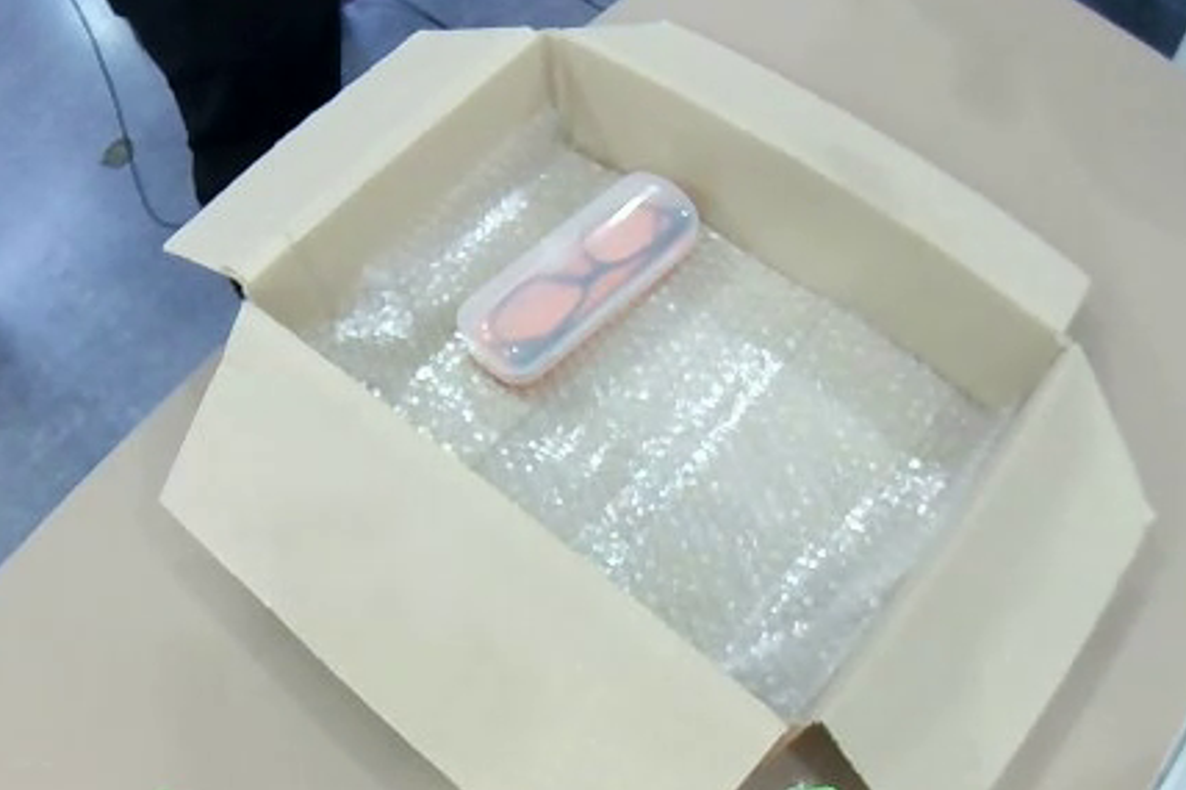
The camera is 51 centimeters above the table.
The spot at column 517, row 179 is 2 centimeters above the table.
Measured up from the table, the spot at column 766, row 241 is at 3 centimeters.
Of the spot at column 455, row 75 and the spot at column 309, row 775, the spot at column 309, row 775 is lower.
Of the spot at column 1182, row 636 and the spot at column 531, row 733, the spot at column 531, row 733 is higher.
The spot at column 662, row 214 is 3 centimeters above the table.
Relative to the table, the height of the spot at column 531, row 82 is 7 centimeters.
